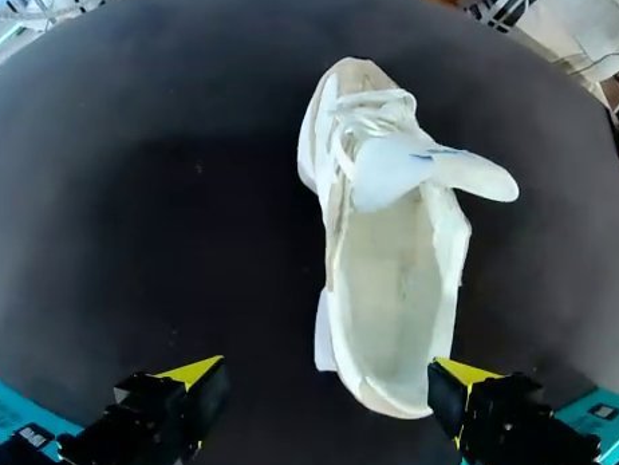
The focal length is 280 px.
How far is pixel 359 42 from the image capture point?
0.933 ft

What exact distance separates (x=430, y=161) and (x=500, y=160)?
0.270m

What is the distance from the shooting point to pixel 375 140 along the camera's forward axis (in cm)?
13.4

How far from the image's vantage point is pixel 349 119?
6.00 inches

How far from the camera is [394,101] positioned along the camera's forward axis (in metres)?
0.176

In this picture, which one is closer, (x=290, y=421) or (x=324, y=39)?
(x=290, y=421)

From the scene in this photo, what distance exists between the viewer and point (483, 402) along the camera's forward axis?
5.5 cm

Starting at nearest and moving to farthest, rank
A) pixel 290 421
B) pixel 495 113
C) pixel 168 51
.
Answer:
pixel 290 421 → pixel 168 51 → pixel 495 113

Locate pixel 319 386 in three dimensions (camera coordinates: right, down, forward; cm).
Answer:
(0.7, 14.0, 23.2)

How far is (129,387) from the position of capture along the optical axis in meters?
0.064

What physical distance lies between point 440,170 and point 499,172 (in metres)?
0.029

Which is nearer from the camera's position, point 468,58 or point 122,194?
point 122,194

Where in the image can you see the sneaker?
[390, 278]

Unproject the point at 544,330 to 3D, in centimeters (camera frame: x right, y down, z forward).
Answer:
(30.2, 12.1, 25.5)

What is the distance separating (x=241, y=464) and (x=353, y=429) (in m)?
0.124

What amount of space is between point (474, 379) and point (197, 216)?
24.0cm

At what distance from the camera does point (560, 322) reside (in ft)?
0.849

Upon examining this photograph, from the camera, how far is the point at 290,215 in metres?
0.250
